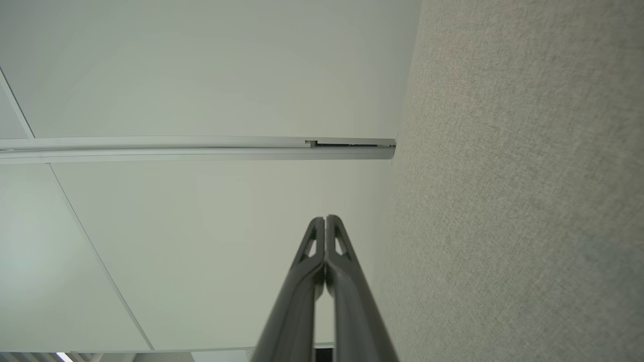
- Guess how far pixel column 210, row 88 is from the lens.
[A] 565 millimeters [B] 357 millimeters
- A
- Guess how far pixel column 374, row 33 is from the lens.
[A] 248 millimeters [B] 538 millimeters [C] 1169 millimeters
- B
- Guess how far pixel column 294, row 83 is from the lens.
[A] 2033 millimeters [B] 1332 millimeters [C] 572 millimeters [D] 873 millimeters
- C
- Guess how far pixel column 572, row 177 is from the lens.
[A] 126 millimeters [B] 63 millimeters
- A
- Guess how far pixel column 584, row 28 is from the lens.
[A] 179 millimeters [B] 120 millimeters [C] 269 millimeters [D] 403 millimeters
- B
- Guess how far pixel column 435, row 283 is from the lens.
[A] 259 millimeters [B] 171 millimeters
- A
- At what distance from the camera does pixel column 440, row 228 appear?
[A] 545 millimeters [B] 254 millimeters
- B
